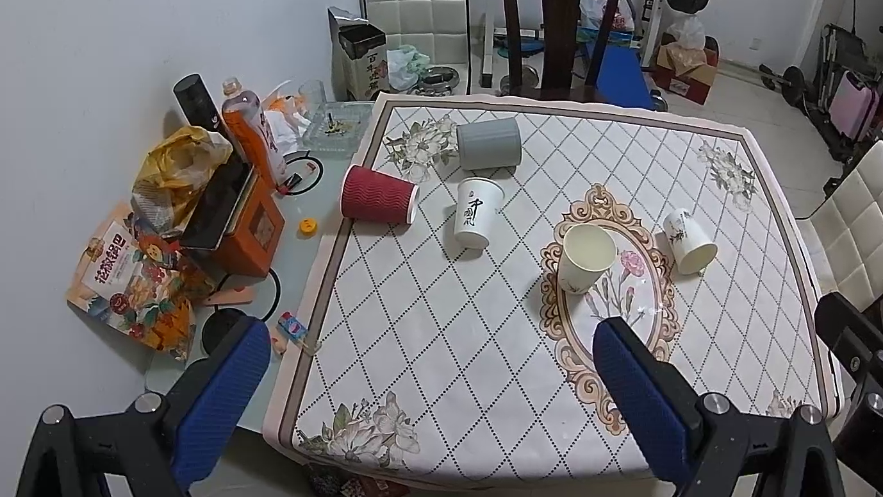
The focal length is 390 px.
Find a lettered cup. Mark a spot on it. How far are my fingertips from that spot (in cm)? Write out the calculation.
Where the fingertips would meet: at (427, 306), depth: about 13.1 cm
Lettered cup: at (478, 211), depth: about 55.4 cm
Forward = object depth - fingertip depth = 55.4 - 13.1 = 42.3 cm
Right of the fingertips: about 7.0 cm
Down from the fingertips: about -2.5 cm
Distance = sqrt(forward^2 + right^2 + down^2) = sqrt(42.3^2 + 7.0^2 + (-2.5)^2) = 42.9 cm
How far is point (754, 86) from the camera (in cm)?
205.7
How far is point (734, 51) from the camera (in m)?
2.05
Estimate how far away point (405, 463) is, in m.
0.39
